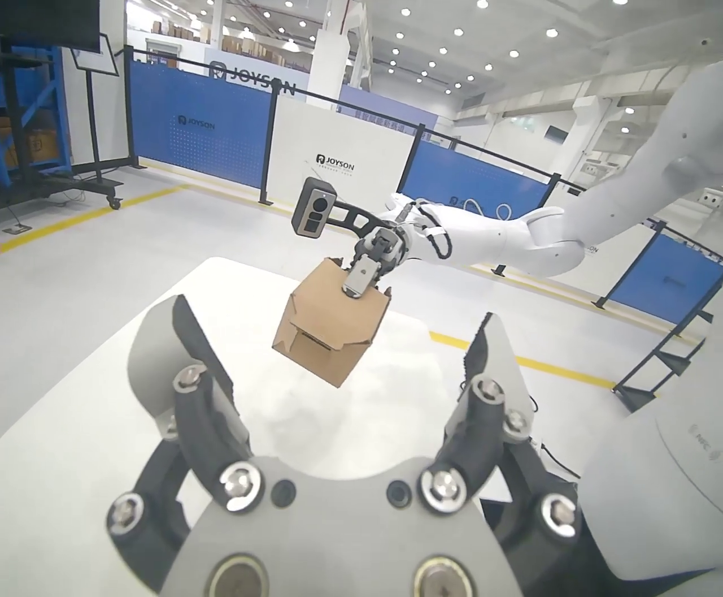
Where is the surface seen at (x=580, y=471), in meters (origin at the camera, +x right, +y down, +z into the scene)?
(1.118, 0.794, 1.192)

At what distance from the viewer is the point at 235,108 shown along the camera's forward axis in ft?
8.466

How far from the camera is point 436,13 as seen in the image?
405.8cm

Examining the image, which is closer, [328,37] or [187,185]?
[187,185]

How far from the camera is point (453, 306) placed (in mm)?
2234

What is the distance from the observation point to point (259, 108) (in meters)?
2.561

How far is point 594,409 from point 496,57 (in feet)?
20.022

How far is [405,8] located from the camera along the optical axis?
4.099 meters

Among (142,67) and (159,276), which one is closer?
(159,276)

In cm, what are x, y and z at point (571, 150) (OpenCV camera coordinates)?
(358.0, -242.3, 401.6)

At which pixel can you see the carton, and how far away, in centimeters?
(330,333), 23.1 centimeters

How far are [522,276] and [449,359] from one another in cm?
249.7

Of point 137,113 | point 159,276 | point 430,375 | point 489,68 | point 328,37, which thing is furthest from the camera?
point 489,68

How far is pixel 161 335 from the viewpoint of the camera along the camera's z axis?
0.083 meters

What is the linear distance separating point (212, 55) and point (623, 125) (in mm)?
6108

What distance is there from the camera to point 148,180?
108.36 inches

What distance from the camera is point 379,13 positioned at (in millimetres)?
4327

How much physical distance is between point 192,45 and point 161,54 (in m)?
1.003
